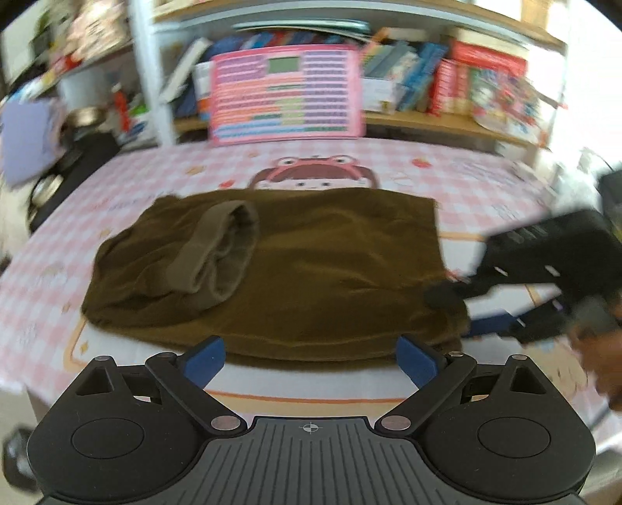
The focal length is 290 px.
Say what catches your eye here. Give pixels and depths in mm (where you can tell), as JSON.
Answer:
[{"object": "pink checked tablecloth", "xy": [466, 182], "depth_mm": 423}, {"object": "purple cloth", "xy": [27, 140]}, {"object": "brown garment", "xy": [311, 264], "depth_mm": 275}, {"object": "bookshelf", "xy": [427, 78], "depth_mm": 513}, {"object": "ribbed grey-brown cuff", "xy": [218, 256]}, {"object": "pink chart board", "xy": [285, 93], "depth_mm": 513}]

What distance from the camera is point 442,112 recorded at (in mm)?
591

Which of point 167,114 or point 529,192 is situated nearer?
point 529,192

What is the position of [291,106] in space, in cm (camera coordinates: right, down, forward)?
(-4.2, -32.7, 52.3)

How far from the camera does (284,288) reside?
25.6 centimetres

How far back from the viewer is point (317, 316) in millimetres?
232

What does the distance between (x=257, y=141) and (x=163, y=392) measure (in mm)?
567

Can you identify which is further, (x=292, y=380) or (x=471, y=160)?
(x=471, y=160)

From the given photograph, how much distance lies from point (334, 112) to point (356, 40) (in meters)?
0.196

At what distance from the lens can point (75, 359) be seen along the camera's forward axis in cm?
21.4

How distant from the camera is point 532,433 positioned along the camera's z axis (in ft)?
0.145

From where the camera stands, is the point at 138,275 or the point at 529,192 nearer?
the point at 138,275

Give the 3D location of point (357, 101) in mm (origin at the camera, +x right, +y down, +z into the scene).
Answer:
(92, -339, 516)

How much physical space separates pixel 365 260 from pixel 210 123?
1.571 ft

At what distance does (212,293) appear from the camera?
0.231 m

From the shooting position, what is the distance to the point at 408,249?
0.285 meters

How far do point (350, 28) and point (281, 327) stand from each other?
56.0 centimetres

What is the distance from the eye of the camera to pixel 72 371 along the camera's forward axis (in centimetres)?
20.4
